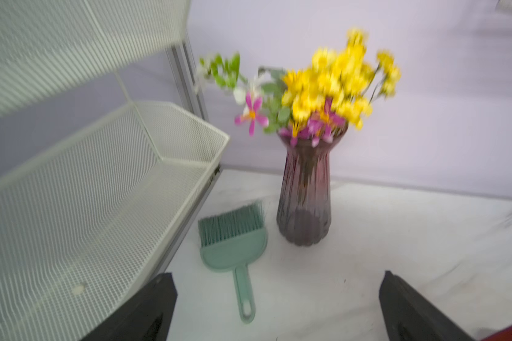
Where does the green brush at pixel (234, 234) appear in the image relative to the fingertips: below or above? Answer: Above.
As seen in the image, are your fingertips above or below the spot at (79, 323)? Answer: Above.
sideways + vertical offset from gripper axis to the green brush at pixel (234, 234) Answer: Left: 9.8 centimetres, then down: 19.1 centimetres.
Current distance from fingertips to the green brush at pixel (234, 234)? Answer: 31.8 centimetres.
